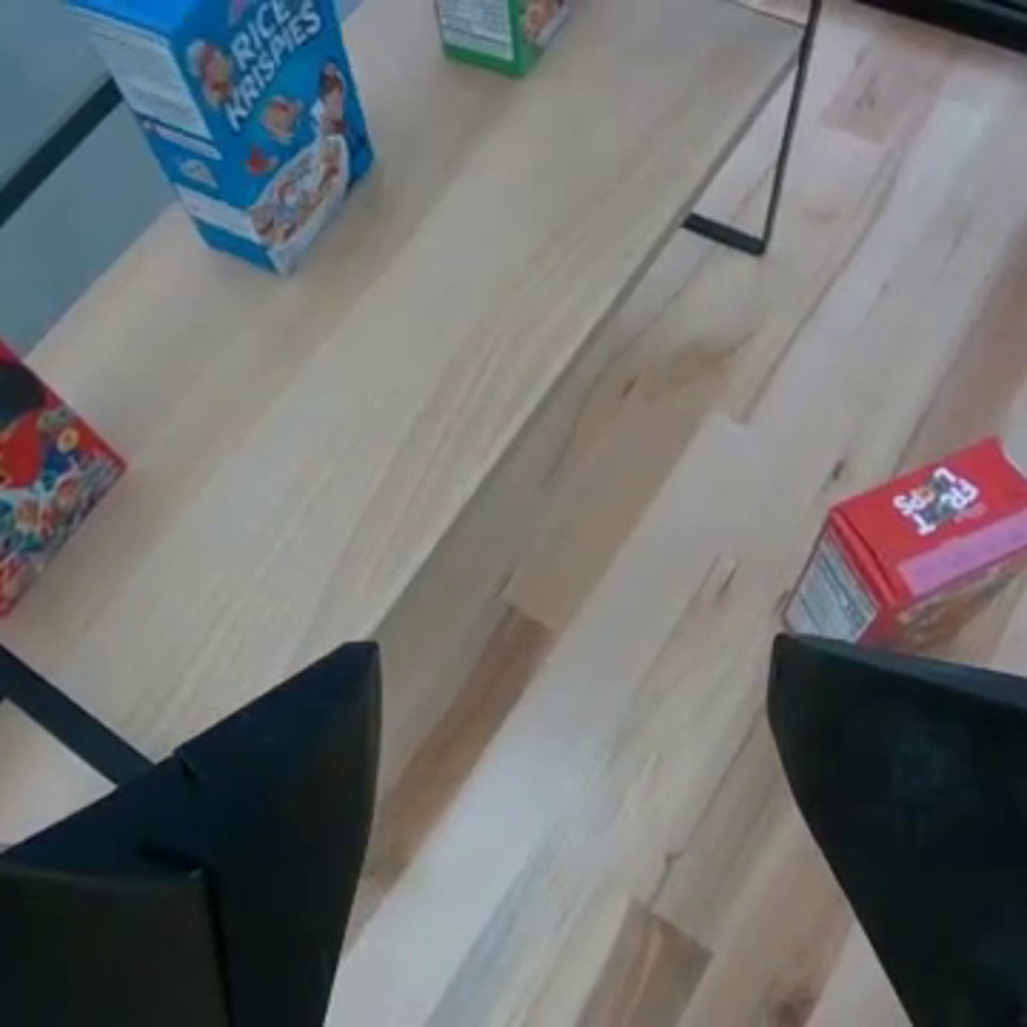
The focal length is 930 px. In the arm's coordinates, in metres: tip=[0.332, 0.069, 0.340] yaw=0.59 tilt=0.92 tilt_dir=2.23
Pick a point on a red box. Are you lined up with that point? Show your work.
Red box: pixel (925, 543)
Where the gripper would land, going straight down: (588, 994)
Error right in the image ≈ 0.128 m
Error up in the image ≈ 0.130 m
Image right, in the arm's axes = (cos(yaw), sin(yaw)) = (cos(0.59), sin(0.59)) = (0.831, 0.556)
Image up, in the arm's axes = (-sin(yaw), cos(yaw)) = (-0.556, 0.831)
Move = error right × image right + error up × image up = 0.128 × (0.831, 0.556) + 0.130 × (-0.556, 0.831) = (0.034, 0.179) m
Target = tip + move = (0.332, 0.069) + (0.034, 0.179) = (0.366, 0.248) m
Length of the move = √(0.034² + 0.179²) = 0.182 m
Lined up (within 0.02 m)? 0.182 ≥ 0.02, so no
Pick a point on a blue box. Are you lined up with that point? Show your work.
Blue box: pixel (229, 67)
Where the gripper would land, going straight down: (588, 994)
Error right in the image ≈ -0.104 m
Error up in the image ≈ 0.250 m
Image right, in the arm's axes = (cos(yaw), sin(yaw)) = (cos(0.59), sin(0.59)) = (0.831, 0.556)
Image up, in the arm's axes = (-sin(yaw), cos(yaw)) = (-0.556, 0.831)
Move = error right × image right + error up × image up = -0.104 × (0.831, 0.556) + 0.250 × (-0.556, 0.831) = (-0.225, 0.150) m
Target = tip + move = (0.332, 0.069) + (-0.225, 0.150) = (0.107, 0.219) m
Length of the move = √((-0.225)² + 0.150²) = 0.270 m
Lined up (within 0.02 m)? 0.270 ≥ 0.02, so no
